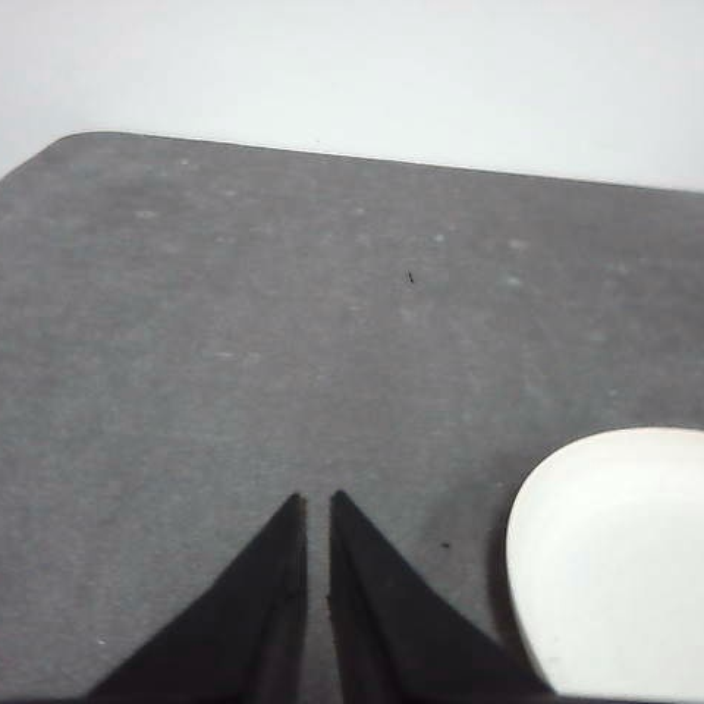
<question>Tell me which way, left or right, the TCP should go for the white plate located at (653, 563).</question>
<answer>Hmm, right.</answer>
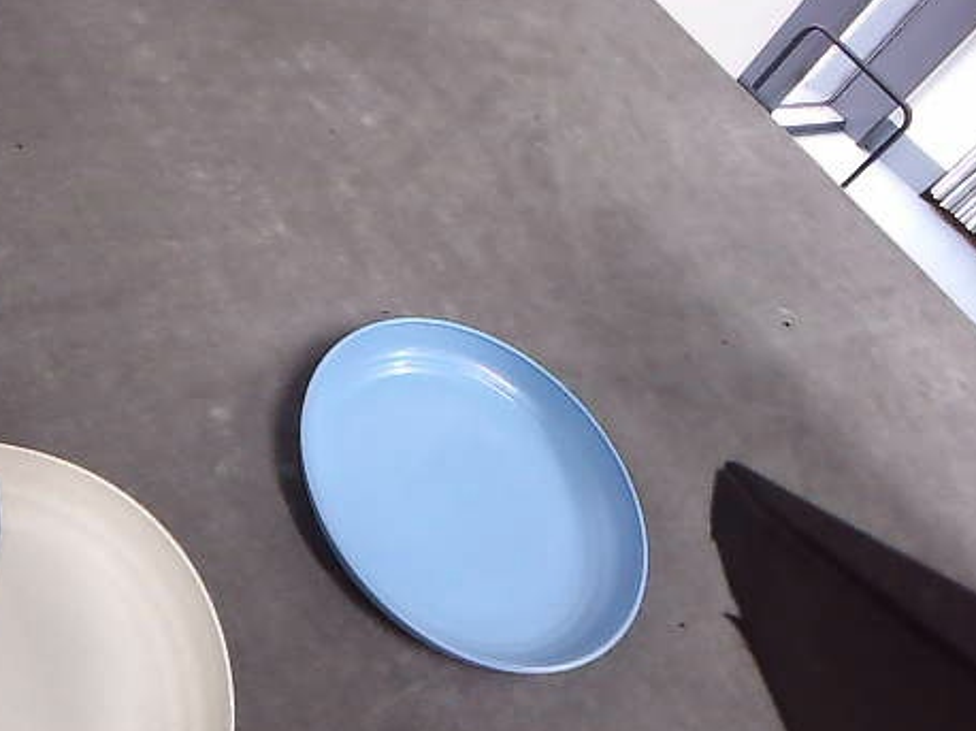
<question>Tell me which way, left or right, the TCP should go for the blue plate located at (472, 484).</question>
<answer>Hmm, right.</answer>
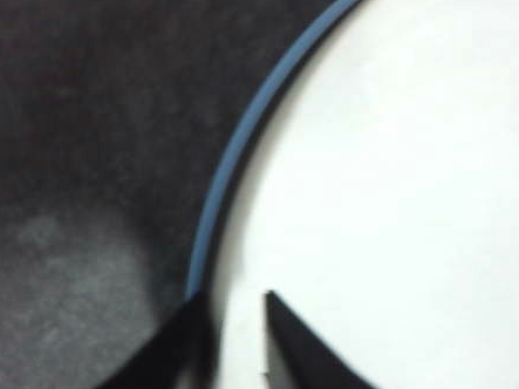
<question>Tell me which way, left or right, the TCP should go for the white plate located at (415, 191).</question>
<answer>Hmm, right.</answer>
